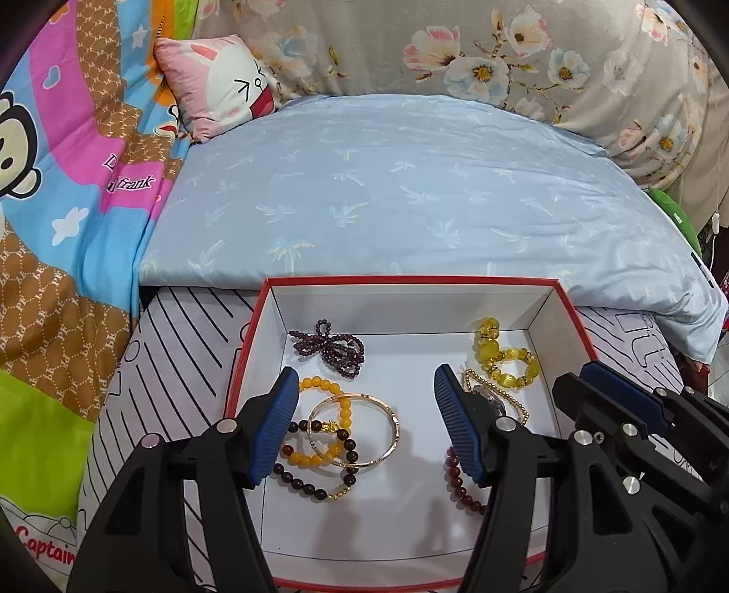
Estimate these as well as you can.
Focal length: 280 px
Input: What's the distance to the spot at (143, 413) from the camera position in centimetres? Reply in plain English.
Output: 17 centimeters from the camera.
Input: How much distance separates the camera from the spot at (256, 88) in centimetres? Reply in plain English.
Output: I'd estimate 60 centimeters.
Input: Seen from the camera, which is farther off, the spot at (429, 323) or the spot at (351, 531)? Reply in plain English.
Output: The spot at (429, 323) is further.
Input: For the log: distance between the spot at (449, 165) and the spot at (351, 531) in centimetres? Reply in plain English.
Output: My estimate is 46 centimeters.
